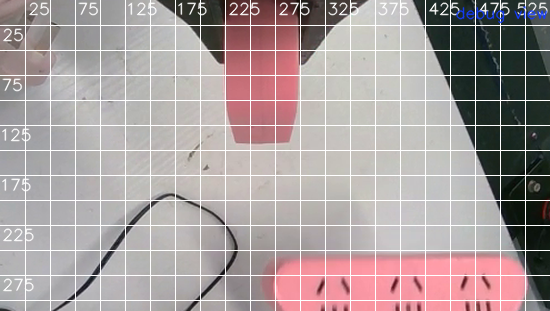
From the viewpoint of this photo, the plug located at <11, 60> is 25.7cm away.
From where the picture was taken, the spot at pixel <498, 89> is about 49.0cm away.
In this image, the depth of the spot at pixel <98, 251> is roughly 33.5cm.
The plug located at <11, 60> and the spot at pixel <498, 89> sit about 44.0cm from each other.
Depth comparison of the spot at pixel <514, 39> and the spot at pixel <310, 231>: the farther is the spot at pixel <514, 39>.
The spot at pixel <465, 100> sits 47.1cm from the camera.
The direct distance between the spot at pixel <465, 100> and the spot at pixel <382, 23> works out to 12.9cm.
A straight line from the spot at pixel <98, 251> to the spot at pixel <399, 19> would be 30.6cm long.
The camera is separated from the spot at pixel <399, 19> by 41.3cm.
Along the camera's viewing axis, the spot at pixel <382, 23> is 40.5cm out.
